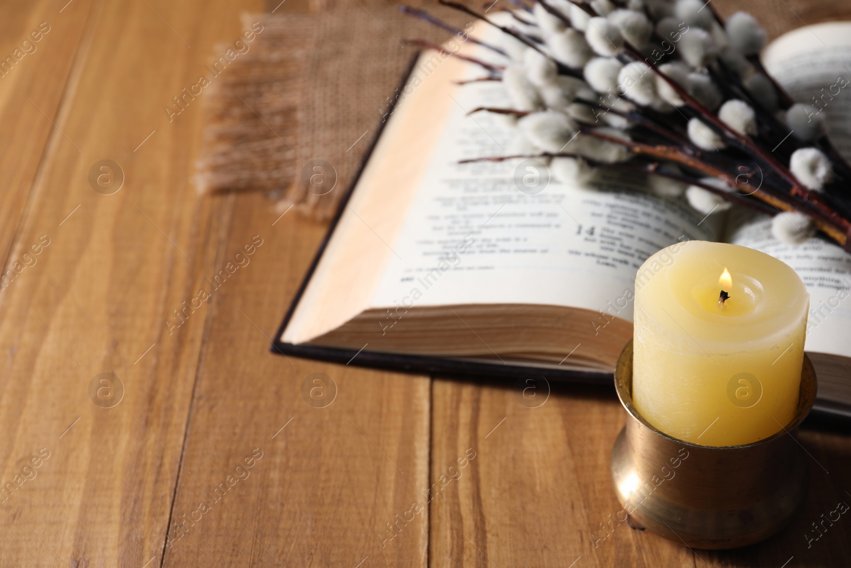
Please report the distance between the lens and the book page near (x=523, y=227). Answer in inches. about 17.8 in
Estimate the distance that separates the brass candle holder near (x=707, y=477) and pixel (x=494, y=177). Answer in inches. about 6.4 in
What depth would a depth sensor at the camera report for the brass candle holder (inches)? about 14.6 in
